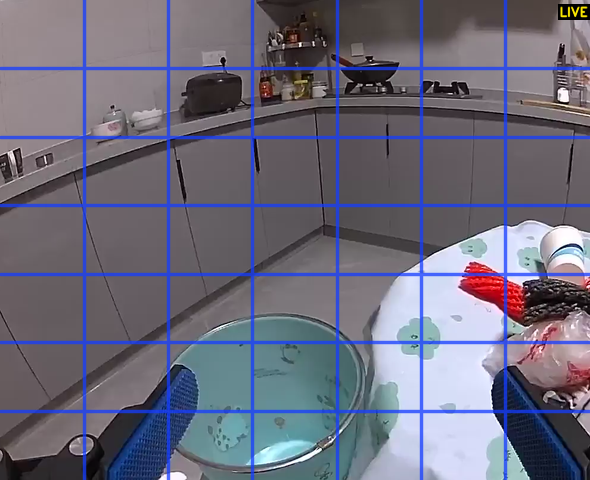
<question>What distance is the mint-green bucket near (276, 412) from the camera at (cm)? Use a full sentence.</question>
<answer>The camera is separated from the mint-green bucket near (276, 412) by 48.9 centimeters.</answer>
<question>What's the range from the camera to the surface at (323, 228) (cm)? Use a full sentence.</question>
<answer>The estimated depth of the surface at (323, 228) from the camera is 208.7 centimeters.</answer>
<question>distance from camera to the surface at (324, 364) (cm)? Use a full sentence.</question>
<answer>The estimated depth of the surface at (324, 364) from the camera is 42.7 centimeters.</answer>
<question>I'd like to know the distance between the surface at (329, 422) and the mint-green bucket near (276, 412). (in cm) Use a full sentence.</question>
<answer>Taking depth into account, the surface at (329, 422) and the mint-green bucket near (276, 412) are 8.0 centimeters apart.</answer>
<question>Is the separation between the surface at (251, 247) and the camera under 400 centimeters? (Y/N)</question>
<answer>Y</answer>
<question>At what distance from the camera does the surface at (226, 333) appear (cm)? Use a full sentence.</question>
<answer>Measured from the camera, the surface at (226, 333) is 44.1 centimeters away.</answer>
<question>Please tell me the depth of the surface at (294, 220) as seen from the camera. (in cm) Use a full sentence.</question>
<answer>From the lens, the surface at (294, 220) is about 186.7 centimeters away.</answer>
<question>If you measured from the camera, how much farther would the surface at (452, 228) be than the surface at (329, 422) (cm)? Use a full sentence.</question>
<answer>Relative to the surface at (329, 422), the surface at (452, 228) is further back by 112.9 centimeters.</answer>
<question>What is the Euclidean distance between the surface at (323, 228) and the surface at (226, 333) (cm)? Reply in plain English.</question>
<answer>Straight-line distance, the surface at (323, 228) to the surface at (226, 333): 167.4 centimeters.</answer>
